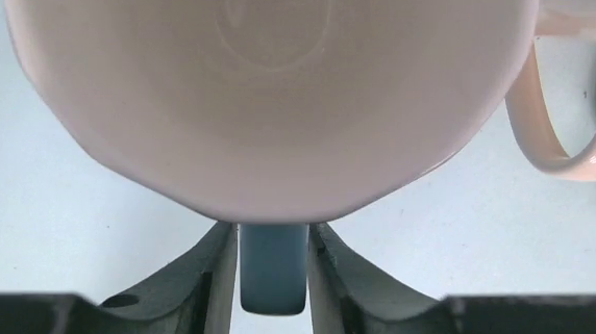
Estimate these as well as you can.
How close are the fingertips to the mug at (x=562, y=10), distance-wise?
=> About 10.6 cm from the mug at (x=562, y=10).
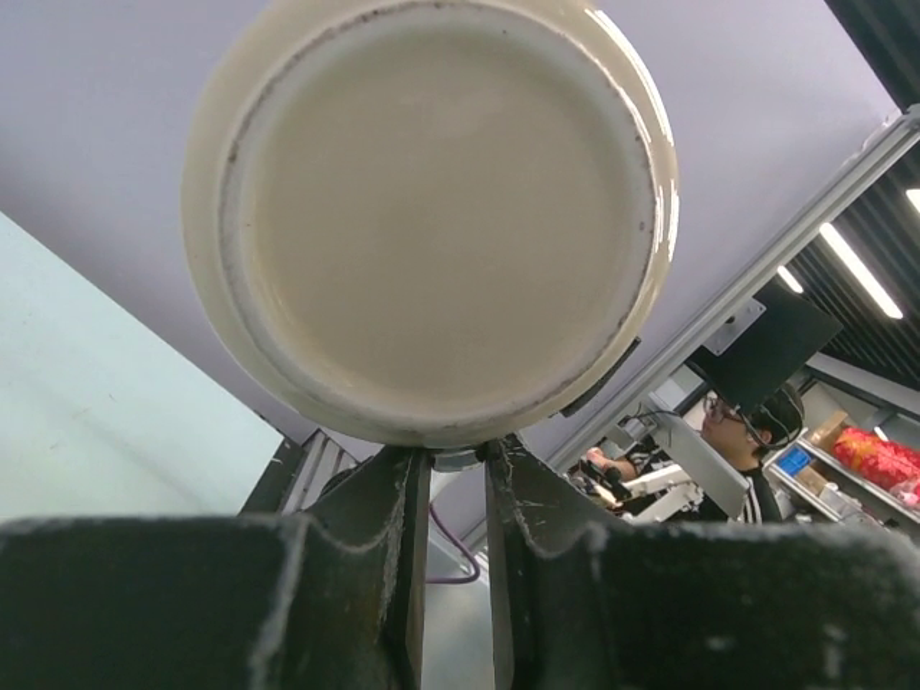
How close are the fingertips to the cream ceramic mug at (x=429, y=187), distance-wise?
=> About 7.0 cm from the cream ceramic mug at (x=429, y=187).
